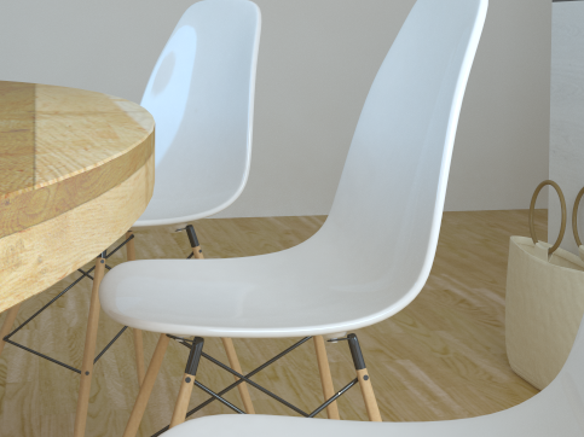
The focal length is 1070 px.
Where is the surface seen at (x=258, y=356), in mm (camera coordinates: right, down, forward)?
(-86, 348, 2799)

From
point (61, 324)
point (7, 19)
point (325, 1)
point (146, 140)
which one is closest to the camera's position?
point (146, 140)

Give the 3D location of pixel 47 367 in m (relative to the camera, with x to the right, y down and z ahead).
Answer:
(-0.60, 0.36, 2.69)

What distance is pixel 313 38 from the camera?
479 centimetres

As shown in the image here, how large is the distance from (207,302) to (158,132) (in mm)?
951

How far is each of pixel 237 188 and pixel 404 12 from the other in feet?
9.65

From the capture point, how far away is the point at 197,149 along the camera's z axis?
2.30 m

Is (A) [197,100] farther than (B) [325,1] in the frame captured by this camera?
No

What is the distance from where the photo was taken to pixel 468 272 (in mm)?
3796

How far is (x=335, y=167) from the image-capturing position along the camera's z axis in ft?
16.1

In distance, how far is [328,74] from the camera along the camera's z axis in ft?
15.9

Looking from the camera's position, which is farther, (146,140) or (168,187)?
(168,187)

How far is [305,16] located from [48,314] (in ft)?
6.96

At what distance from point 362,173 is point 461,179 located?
11.4 ft

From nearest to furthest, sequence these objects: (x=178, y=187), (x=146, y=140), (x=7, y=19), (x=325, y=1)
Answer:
1. (x=146, y=140)
2. (x=178, y=187)
3. (x=7, y=19)
4. (x=325, y=1)

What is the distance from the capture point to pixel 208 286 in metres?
1.58

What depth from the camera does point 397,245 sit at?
58.5 inches

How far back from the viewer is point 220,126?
225 cm

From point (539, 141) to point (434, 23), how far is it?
3731 millimetres

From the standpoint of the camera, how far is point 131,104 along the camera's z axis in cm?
140

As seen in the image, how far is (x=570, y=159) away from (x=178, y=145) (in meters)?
0.96

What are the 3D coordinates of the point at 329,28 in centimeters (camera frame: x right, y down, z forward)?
(17, -86, 480)

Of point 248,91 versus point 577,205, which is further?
point 577,205
